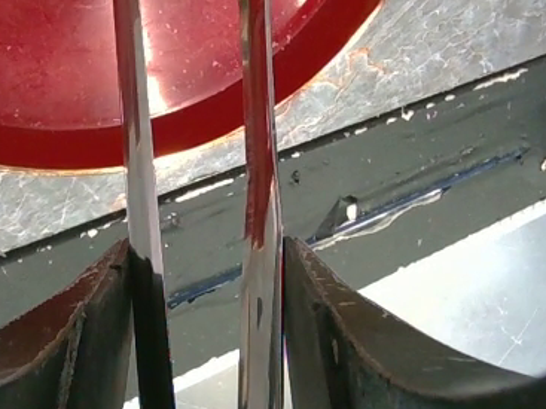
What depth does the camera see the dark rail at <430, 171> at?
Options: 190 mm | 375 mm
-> 375 mm
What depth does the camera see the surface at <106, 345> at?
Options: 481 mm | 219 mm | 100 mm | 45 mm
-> 100 mm
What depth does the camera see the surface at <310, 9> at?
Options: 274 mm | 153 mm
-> 274 mm
